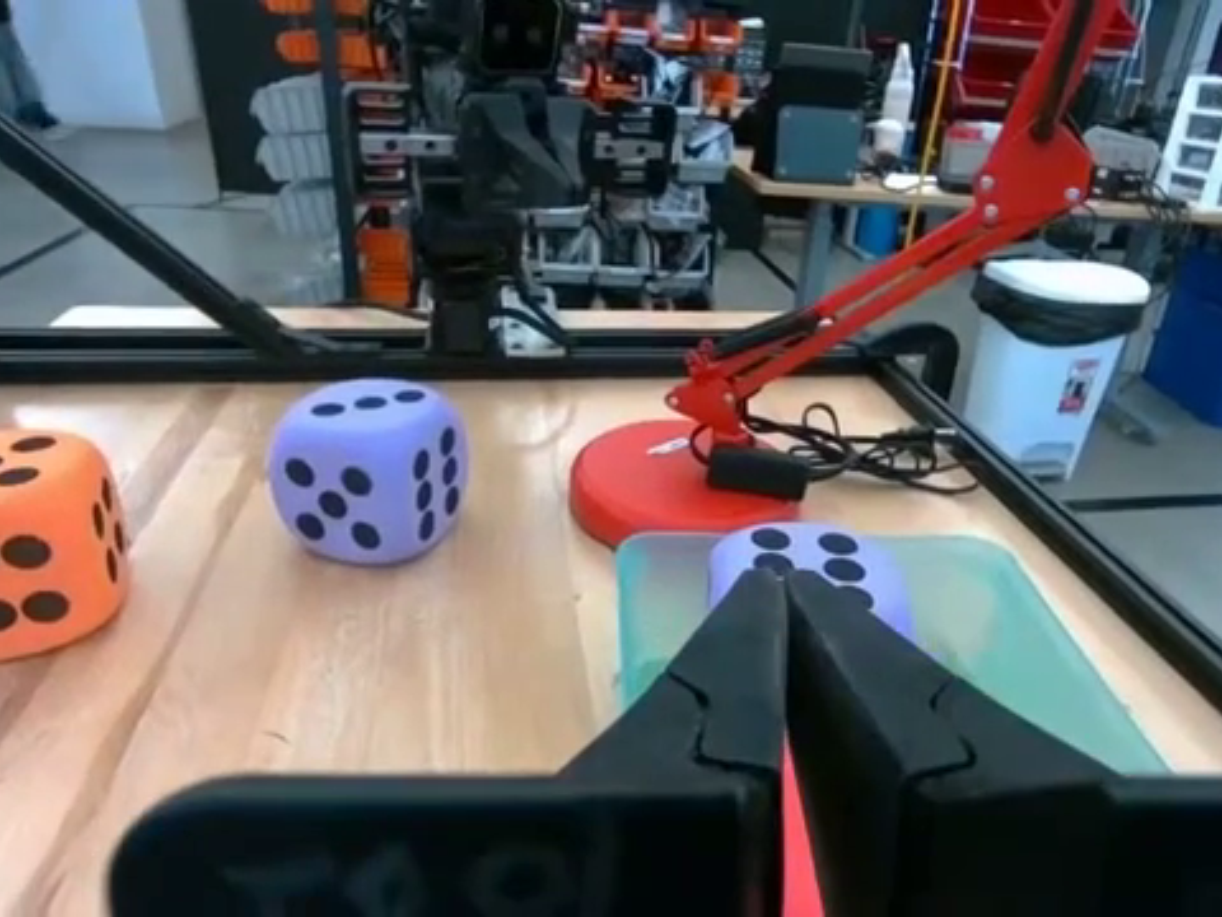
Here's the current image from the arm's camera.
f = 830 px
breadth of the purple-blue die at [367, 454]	0.103 metres.
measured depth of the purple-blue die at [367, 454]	0.419 metres.
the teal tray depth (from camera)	0.384 metres.
